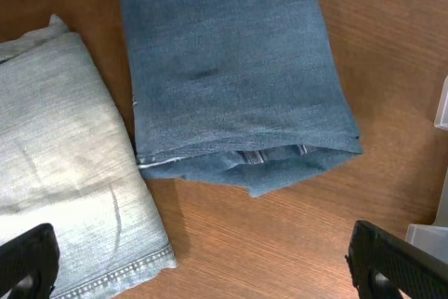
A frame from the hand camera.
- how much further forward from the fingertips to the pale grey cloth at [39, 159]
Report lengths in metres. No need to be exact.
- 0.16m
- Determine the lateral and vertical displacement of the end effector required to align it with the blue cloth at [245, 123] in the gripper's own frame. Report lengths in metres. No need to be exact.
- Right: 0.03m, down: 0.03m
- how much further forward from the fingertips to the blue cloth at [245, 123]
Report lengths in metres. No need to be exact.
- 0.15m
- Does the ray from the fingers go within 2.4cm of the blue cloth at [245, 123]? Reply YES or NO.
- NO
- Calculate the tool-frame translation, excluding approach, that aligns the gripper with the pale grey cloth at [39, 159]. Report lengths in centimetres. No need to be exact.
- Left: 15cm, down: 7cm
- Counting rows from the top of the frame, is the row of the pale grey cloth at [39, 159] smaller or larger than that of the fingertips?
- Smaller
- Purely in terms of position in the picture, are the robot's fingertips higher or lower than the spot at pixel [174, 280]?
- Higher
